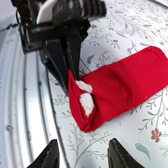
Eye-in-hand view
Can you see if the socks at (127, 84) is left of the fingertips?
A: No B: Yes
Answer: A
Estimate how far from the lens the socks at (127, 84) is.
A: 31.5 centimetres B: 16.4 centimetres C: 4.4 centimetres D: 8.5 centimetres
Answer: B
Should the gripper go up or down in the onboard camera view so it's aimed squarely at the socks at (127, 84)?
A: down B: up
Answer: B
